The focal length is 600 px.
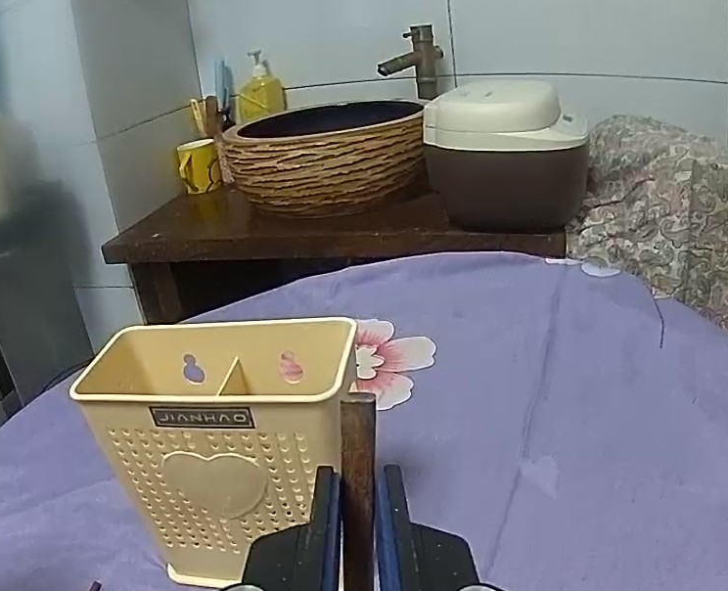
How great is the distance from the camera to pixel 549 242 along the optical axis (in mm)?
816

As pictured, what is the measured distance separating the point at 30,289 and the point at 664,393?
1.081m

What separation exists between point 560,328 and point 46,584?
0.489 meters

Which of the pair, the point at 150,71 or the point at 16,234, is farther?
the point at 150,71

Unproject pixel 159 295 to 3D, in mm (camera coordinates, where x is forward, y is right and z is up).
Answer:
(1072, -379, 2)

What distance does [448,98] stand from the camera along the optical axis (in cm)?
81.4

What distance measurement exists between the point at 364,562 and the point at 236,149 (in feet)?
2.978

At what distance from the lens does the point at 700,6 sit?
0.980 metres

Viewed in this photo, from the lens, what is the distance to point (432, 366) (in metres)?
0.534

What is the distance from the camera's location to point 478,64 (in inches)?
45.90

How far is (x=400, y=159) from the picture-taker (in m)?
0.935

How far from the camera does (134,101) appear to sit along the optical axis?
1.106 m

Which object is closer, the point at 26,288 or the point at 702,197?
the point at 702,197

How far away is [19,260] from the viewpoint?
970mm

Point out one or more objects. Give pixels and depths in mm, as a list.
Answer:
- cream perforated utensil holder [218,445]: 279 mm

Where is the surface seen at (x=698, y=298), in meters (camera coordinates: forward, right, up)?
(0.768, 0.477, 0.001)

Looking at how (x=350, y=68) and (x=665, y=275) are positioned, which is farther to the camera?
(x=350, y=68)

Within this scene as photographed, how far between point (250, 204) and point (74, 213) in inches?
14.12
